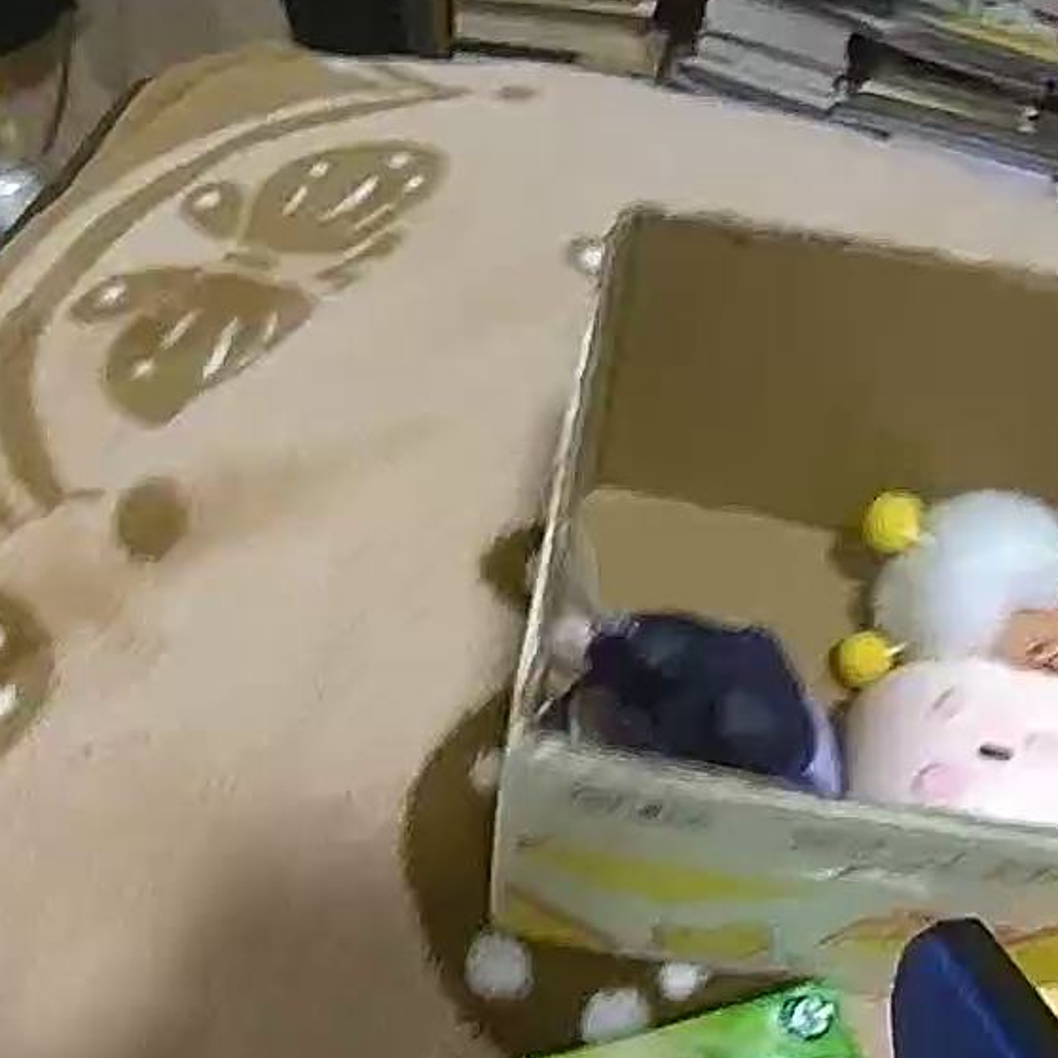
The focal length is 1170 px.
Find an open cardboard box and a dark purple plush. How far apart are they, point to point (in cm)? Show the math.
Open cardboard box: at (1021, 429), depth ≈ 28.5 cm
Dark purple plush: at (708, 694), depth ≈ 19.7 cm
Gap across the image ≈ 12.7 cm
Depth gap = 28.5 - 19.7 = 8.8 cm
Straight-line distance = √(gap across the image² + depth gap²) = √(12.7² + 8.8²) = 15.5 cm
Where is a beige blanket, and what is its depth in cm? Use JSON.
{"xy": [262, 732], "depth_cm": 31.3}
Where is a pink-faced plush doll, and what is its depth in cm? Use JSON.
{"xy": [1002, 751], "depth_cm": 24.4}
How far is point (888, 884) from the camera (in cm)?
20.1
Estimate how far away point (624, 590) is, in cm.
32.9
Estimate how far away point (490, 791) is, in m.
0.303
